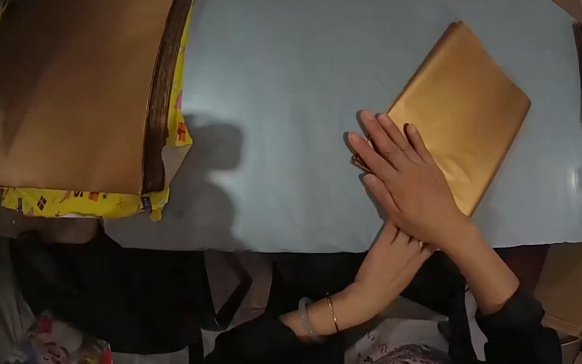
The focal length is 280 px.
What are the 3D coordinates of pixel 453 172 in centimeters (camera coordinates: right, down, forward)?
(20.0, -1.6, 30.6)

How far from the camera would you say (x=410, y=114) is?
30.2cm

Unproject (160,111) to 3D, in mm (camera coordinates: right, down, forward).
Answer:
(-147, -81, 282)

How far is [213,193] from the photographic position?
30.1 cm

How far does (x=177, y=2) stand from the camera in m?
0.266

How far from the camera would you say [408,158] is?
11.24 inches

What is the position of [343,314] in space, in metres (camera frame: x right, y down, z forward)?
(0.059, 0.158, 0.304)

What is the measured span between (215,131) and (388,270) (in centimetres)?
25.2

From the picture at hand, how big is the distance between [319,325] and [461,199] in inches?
9.27

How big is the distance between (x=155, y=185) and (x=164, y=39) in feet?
0.547

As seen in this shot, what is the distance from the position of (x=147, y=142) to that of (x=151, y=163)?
0.023 meters

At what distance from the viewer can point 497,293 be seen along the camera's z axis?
248mm

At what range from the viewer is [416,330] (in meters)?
0.327

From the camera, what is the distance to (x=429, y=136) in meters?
0.302

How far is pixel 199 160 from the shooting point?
0.975 feet

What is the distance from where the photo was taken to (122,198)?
0.290 m
